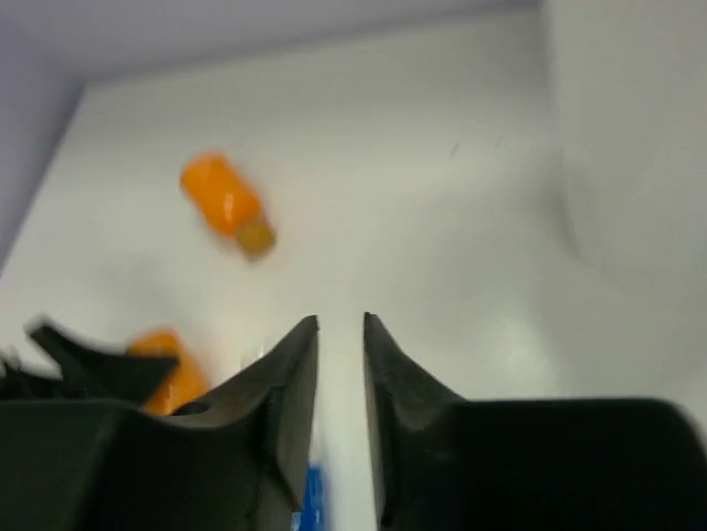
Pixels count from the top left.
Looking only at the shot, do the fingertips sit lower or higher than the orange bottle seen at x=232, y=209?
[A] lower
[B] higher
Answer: A
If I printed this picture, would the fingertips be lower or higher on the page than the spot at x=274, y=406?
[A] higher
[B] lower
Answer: A
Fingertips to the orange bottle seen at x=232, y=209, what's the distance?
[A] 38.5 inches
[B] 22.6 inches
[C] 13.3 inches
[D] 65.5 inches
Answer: C
